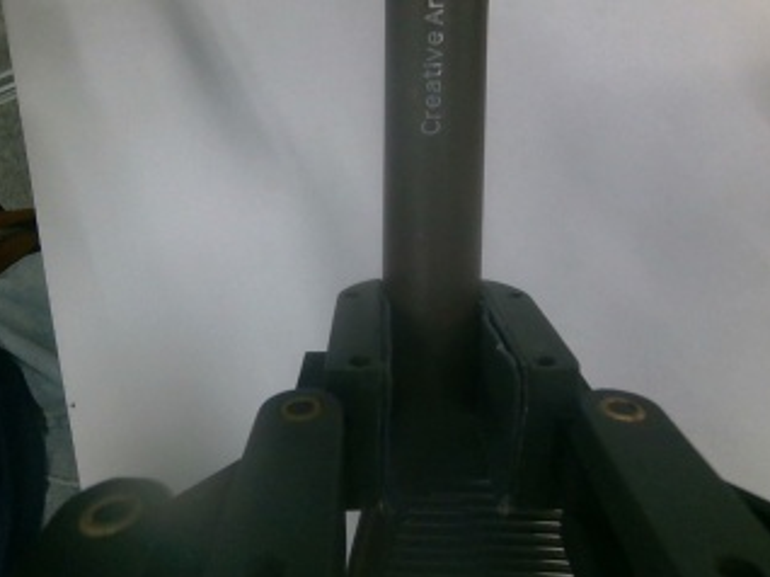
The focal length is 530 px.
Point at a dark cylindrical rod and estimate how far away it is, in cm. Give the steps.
Position in the image: (434, 27)
Opposite edges: (386, 203), (480, 203)
Size in pixels = 480 − 386 = 94 px
Real size ≈ 1.4 cm
Distance = focal length × real size / size in pixels = 530 × 1.4 / 94 = 7.9 cm
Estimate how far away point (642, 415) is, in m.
0.066
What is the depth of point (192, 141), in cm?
22.9
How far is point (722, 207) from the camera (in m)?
0.194
